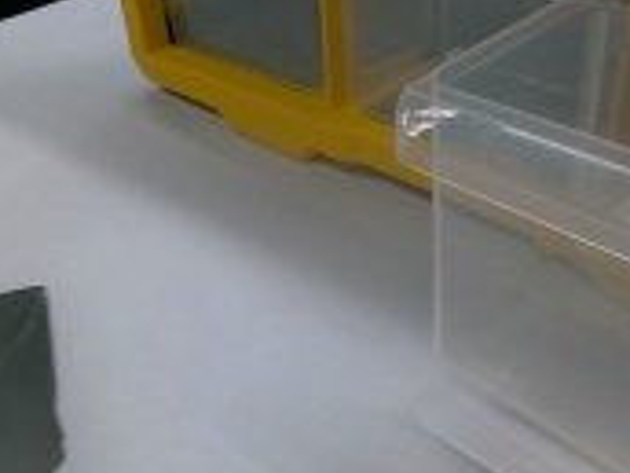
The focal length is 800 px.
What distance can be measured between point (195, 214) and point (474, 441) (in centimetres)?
15.3

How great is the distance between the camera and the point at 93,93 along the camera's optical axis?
16.86 inches

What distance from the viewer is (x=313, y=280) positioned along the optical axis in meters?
0.28

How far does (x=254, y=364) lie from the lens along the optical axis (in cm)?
24.6

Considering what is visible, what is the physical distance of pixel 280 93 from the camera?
35.0cm

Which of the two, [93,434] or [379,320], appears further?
[379,320]

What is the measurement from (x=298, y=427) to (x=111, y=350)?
0.07m

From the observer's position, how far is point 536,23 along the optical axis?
0.19 m

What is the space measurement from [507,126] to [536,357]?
7.2cm

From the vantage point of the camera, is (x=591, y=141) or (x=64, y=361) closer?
(x=591, y=141)

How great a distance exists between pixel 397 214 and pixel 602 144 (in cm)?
17.3

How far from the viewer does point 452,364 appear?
0.23 metres

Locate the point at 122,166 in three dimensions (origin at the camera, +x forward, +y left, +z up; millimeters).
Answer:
(357, 86, 31)

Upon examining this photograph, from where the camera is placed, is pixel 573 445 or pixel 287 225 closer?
pixel 573 445

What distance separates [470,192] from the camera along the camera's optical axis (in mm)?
160

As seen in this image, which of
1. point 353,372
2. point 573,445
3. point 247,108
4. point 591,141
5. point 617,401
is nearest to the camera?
point 591,141

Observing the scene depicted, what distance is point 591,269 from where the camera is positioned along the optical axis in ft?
0.55

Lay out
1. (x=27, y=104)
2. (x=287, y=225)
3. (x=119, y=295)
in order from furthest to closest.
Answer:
(x=27, y=104) > (x=287, y=225) > (x=119, y=295)

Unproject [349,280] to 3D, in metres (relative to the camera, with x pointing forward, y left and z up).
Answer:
(0.278, -0.012, -0.016)

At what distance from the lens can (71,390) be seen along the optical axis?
242 millimetres

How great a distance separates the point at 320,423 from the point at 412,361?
0.123 ft

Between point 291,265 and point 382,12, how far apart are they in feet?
0.33

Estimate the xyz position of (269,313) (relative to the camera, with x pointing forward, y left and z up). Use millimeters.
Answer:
(267, 15, -26)
